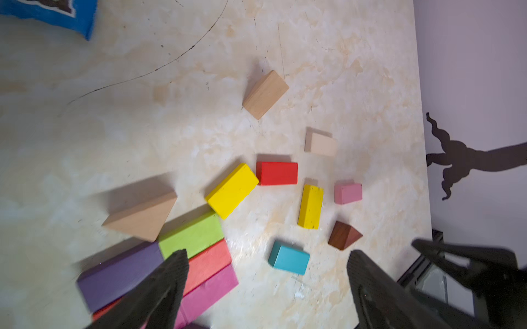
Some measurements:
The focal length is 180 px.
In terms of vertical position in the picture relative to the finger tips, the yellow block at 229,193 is further up.
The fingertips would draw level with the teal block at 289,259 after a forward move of 10.7cm.
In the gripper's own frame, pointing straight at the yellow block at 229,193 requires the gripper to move down.
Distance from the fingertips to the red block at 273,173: 15.3cm.
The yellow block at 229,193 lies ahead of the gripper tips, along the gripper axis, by 11.1cm.
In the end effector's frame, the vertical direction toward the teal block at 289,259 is down.
